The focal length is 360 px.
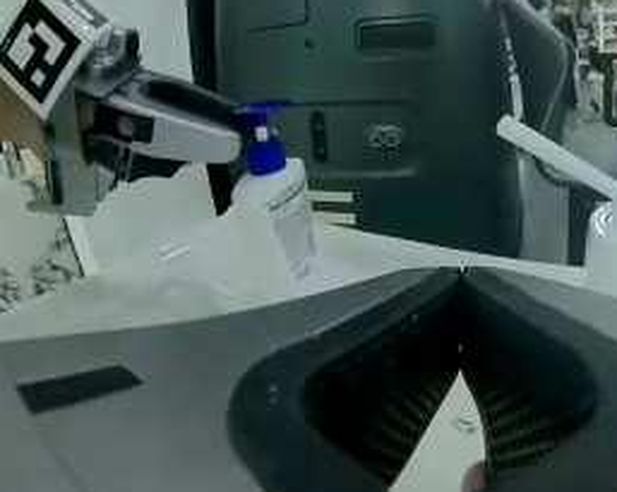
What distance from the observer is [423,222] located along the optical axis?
23.73 inches

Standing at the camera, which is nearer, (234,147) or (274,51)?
(234,147)

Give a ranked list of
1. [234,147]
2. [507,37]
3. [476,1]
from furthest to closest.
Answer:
[507,37] → [476,1] → [234,147]

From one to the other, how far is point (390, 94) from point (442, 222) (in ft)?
0.767

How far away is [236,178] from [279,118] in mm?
172

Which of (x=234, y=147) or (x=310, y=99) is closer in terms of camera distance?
(x=234, y=147)

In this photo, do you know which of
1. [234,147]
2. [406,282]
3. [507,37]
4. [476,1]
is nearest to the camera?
[406,282]

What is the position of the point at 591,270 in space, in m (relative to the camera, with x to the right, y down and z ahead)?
(0.142, 0.025, 0.159)

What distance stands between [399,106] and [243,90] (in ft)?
1.012

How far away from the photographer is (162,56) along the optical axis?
612mm

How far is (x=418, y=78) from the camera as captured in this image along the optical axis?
0.482 m

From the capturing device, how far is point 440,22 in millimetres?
432

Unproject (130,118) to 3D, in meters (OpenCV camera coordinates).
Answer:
(-0.127, -0.077, 0.253)

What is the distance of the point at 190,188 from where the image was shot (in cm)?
73.3

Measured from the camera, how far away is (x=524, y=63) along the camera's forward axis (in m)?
0.491

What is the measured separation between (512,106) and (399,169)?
0.837ft

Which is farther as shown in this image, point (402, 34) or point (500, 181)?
point (500, 181)

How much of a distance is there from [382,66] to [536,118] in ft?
0.988

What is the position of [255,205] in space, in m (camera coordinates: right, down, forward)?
(-0.039, -0.029, 0.284)

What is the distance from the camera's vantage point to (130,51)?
0.279 m

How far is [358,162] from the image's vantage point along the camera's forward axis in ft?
1.948

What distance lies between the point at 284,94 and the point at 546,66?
460mm

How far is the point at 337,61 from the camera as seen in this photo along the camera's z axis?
528mm
